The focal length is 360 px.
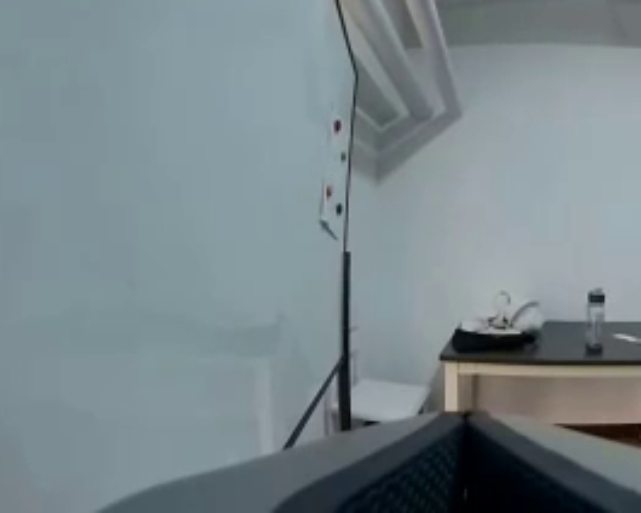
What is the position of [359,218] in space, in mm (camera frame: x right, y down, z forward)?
(212, -212, 2079)

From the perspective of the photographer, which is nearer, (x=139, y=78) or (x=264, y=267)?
(x=139, y=78)

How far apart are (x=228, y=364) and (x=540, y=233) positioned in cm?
189.3

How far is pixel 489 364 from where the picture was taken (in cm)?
125.6

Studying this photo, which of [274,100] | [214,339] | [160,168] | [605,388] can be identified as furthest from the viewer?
[605,388]

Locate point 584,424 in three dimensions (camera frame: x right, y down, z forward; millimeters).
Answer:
(1483, 1062, 1683)

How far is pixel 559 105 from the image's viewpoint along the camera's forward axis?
1707 millimetres

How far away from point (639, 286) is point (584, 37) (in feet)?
5.306

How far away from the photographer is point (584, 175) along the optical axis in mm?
1645

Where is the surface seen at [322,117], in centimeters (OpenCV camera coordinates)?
(-0.5, -29.7, 77.3)

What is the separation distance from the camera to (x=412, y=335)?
2.105 m

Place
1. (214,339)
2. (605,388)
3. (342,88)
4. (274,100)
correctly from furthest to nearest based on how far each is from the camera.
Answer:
1. (605,388)
2. (342,88)
3. (274,100)
4. (214,339)

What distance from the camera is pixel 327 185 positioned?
2.847ft

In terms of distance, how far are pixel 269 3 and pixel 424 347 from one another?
77.56 inches

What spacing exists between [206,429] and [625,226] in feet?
7.045

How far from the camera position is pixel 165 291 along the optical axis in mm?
312

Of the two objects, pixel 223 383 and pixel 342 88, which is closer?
pixel 223 383

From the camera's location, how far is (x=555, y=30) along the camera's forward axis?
1.715 m

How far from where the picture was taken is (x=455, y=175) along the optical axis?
200.0 cm

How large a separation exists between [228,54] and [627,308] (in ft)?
7.137

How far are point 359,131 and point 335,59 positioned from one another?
1255 mm

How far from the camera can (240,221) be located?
1.467ft

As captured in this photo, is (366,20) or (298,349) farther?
(366,20)
